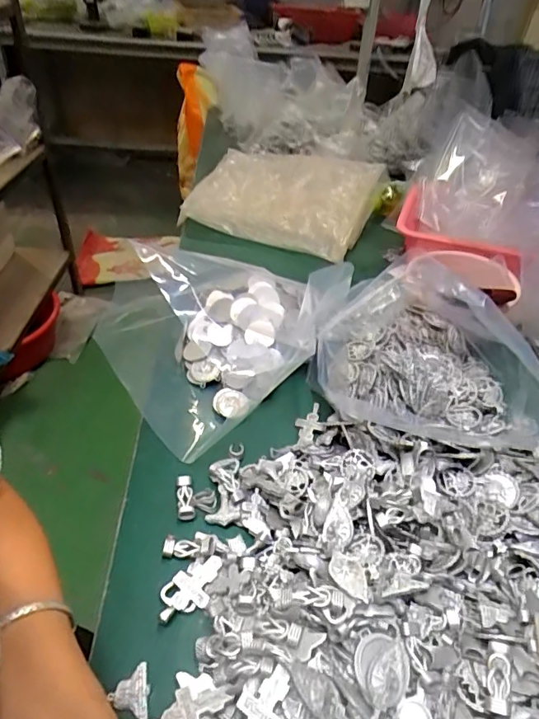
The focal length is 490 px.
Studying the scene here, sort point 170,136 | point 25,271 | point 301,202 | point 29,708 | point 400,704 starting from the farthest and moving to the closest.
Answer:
point 170,136 → point 25,271 → point 301,202 → point 400,704 → point 29,708

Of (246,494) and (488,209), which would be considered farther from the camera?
(488,209)

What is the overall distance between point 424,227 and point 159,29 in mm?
2036

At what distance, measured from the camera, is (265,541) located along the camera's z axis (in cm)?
43.6

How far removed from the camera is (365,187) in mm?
874

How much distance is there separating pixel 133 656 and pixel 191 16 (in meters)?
2.477

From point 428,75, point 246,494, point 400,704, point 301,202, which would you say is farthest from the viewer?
point 301,202

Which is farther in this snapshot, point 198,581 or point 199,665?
point 198,581

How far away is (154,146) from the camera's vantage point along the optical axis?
266.3 centimetres

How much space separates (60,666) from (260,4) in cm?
216.7

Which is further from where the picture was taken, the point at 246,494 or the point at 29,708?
the point at 246,494

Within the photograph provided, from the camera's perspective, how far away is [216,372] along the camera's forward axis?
1.939ft

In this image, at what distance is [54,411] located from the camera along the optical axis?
1611 mm

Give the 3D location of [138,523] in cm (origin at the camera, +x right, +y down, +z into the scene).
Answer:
(-11.9, 14.9, 44.6)

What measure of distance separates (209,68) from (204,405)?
1.151 metres

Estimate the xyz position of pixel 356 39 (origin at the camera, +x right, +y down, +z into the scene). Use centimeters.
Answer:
(29.4, -108.1, 166.4)

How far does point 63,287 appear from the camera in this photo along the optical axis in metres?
1.964

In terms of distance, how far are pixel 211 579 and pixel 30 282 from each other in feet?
5.036

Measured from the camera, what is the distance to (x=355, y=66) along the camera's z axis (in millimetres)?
1796

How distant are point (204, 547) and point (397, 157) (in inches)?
37.23

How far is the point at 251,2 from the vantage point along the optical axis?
75.50 inches

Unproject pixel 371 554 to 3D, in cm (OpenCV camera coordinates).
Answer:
(8.4, 16.0, 40.4)

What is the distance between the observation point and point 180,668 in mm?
360
